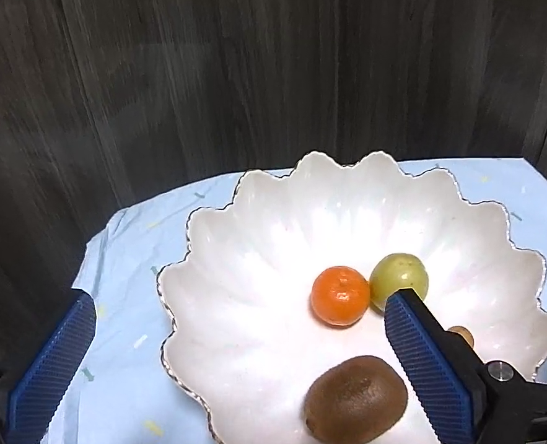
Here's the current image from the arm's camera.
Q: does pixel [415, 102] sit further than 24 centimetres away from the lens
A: yep
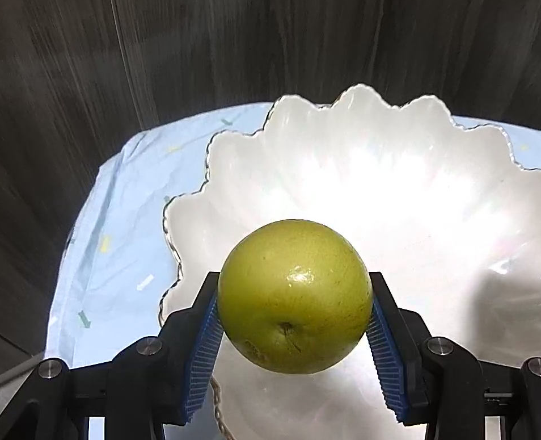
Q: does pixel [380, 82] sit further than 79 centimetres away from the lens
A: nope
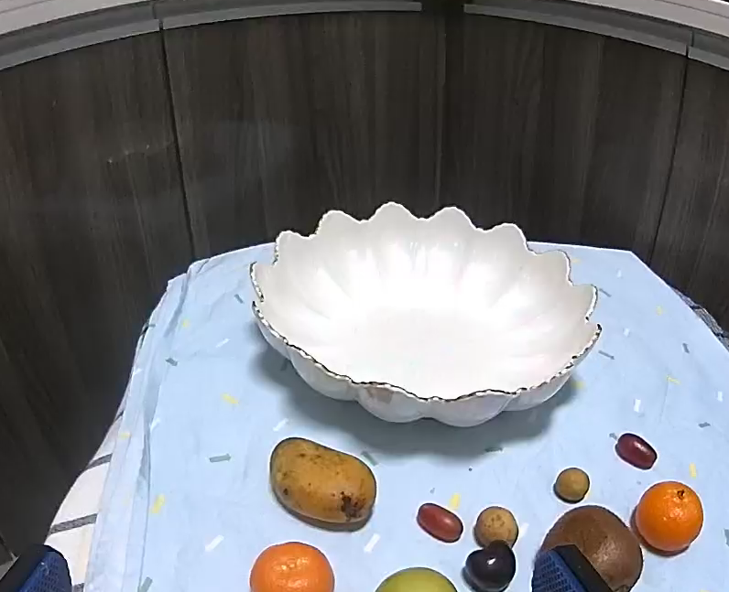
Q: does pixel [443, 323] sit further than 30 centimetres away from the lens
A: yep
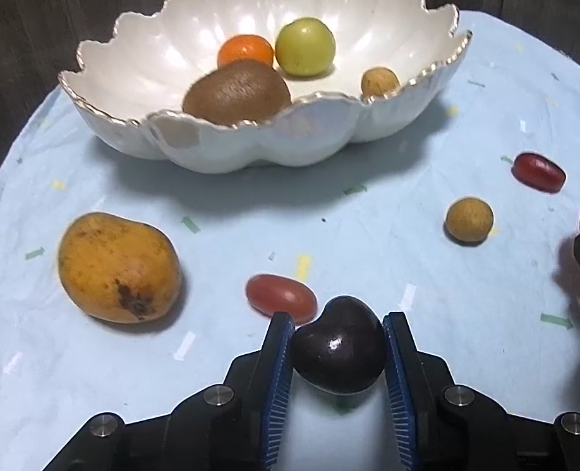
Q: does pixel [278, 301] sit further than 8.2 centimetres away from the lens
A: yep
